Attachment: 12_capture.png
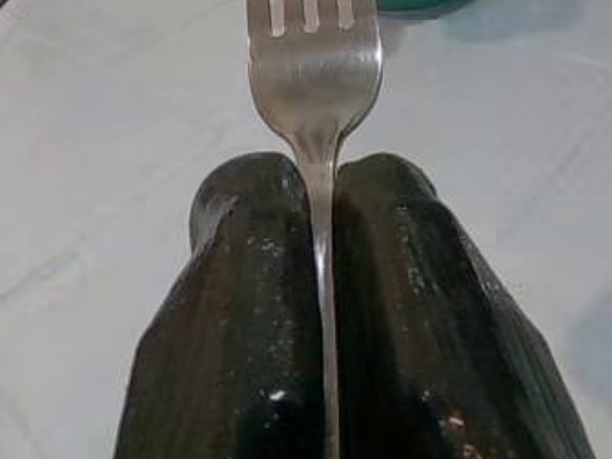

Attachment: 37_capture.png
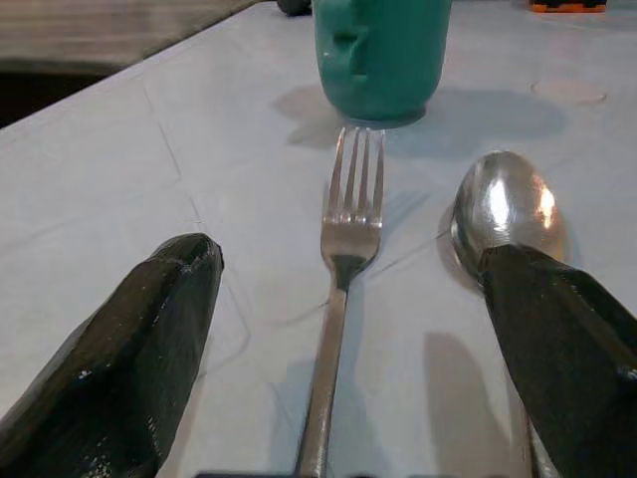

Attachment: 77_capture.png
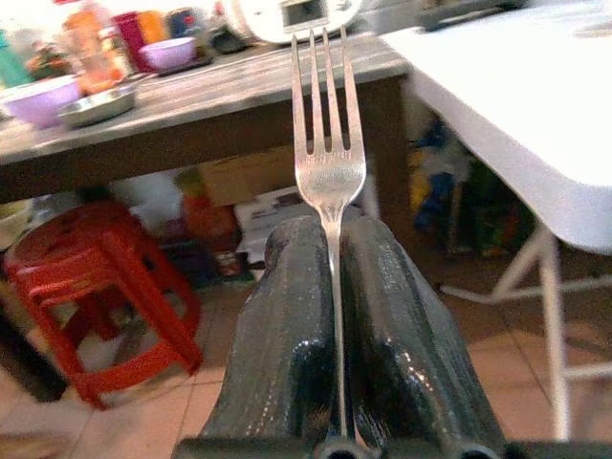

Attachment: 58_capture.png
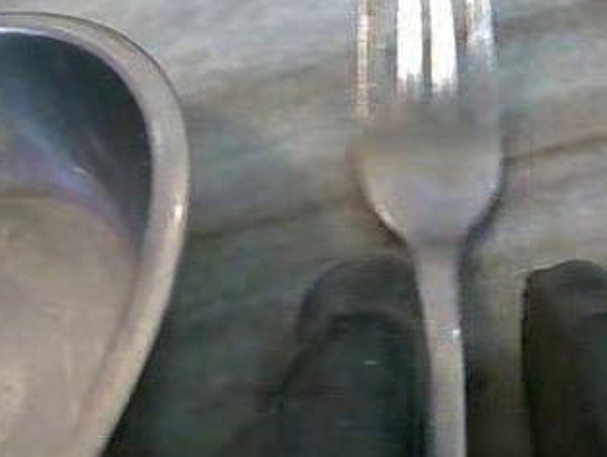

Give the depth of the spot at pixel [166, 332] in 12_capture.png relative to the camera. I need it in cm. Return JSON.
{"estimate_cm": 6.8}
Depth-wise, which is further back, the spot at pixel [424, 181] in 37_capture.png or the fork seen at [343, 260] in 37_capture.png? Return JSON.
{"estimate": "spot at pixel [424, 181] in 37_capture.png"}
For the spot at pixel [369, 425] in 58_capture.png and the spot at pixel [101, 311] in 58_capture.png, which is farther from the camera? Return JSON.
{"estimate": "spot at pixel [101, 311] in 58_capture.png"}
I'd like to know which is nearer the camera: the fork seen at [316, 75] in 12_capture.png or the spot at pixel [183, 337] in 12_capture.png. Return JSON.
{"estimate": "spot at pixel [183, 337] in 12_capture.png"}
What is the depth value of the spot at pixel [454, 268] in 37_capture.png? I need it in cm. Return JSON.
{"estimate_cm": 14.9}
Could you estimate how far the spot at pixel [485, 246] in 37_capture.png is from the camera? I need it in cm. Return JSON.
{"estimate_cm": 14.3}
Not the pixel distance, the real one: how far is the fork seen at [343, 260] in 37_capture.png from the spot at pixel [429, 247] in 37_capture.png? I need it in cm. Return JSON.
{"estimate_cm": 3.5}
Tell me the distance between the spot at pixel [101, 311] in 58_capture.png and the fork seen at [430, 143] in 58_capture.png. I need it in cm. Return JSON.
{"estimate_cm": 5.8}
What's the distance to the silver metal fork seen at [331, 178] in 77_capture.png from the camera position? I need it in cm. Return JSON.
{"estimate_cm": 11.4}
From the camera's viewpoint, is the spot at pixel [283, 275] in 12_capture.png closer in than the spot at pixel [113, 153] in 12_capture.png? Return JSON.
{"estimate": true}
